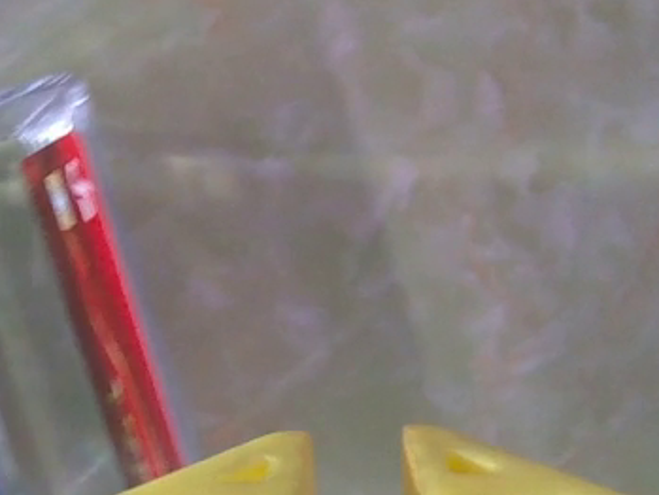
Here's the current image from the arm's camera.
> How far does point (210, 23) lie from the point of view of this shot?
[1] 7 inches
[2] 5 inches
[3] 11 inches
[1] 7 inches
> What is the depth value of point (357, 286)?
[1] 3 inches
[2] 13 inches
[3] 5 inches
[4] 8 inches
[4] 8 inches
> How far does the camera sit from point (12, 110)?
[1] 19 inches
[2] 7 inches
[3] 11 inches
[2] 7 inches
